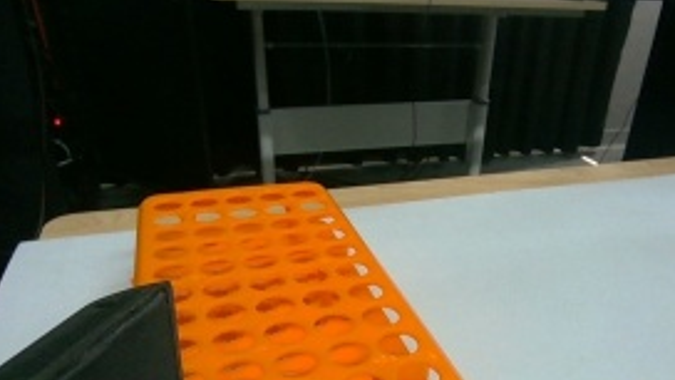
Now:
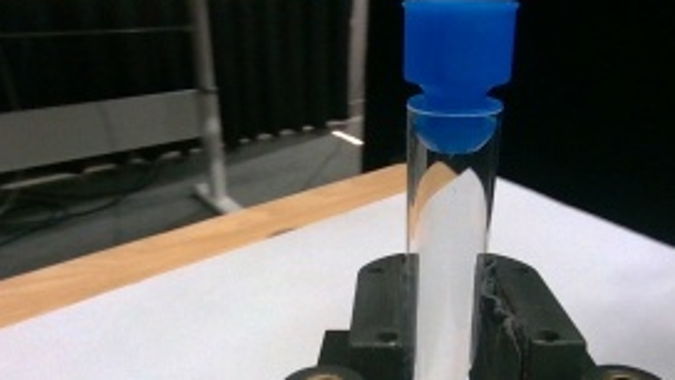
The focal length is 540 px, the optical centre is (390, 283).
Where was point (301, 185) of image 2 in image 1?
hidden
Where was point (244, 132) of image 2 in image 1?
[497, 147]
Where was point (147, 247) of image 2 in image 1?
[483, 180]
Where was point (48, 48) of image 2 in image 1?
[361, 58]
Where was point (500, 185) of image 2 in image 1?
out of view
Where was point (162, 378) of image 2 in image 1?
[522, 246]
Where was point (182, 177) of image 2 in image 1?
[438, 178]
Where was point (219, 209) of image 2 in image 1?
hidden
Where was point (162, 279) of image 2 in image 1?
[507, 194]
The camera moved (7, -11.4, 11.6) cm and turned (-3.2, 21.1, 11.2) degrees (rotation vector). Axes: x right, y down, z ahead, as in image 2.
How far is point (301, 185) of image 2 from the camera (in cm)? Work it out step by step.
Match in image 1: hidden, so can't triangulate
Estimated depth: about 206.9 cm
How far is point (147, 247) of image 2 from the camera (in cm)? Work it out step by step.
Match in image 1: (483, 180)
Lens distortion: small
Without the rotation = (483, 180) rotated by (3.2, -21.1, -11.2) degrees = (257, 150)
Disparity in x = 257 - 147 = 110 px
Pixels from centre = 257 - 390 = -133 px
Depth = (focal length * move right - pixels from centre * move ahead) / disparity = (540 * 7 - (-133) * 11.6) / 110 = (3780 - (-1542.8)) / 110 = 5322.8 / 110 = 48.4 cm
